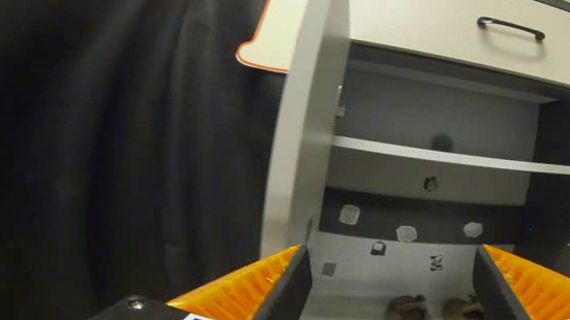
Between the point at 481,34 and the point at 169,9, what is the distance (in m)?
0.702

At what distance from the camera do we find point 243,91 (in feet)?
2.653

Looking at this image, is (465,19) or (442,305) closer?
(465,19)

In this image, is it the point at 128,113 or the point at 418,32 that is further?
the point at 128,113

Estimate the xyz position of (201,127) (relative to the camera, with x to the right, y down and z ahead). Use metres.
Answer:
(-0.212, -0.083, 0.811)

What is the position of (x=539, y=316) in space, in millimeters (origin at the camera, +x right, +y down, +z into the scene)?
(80, 70, 80)

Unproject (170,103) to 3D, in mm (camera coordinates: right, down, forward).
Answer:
(-290, -140, 776)

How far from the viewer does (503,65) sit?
364 millimetres

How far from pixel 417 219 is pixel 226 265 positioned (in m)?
0.515

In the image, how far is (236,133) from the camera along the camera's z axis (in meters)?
0.821

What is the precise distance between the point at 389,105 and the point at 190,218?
0.584m

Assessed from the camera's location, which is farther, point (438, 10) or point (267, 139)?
point (267, 139)

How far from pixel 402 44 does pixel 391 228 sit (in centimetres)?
46.0

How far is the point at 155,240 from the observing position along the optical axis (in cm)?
77.1

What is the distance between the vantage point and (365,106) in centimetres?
66.9

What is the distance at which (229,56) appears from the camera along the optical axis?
0.809 metres

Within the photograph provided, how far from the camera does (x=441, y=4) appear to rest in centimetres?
37.6

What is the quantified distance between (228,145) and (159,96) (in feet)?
0.707

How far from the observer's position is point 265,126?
806mm

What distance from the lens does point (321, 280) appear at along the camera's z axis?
2.414 ft

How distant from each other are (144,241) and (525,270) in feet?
2.578
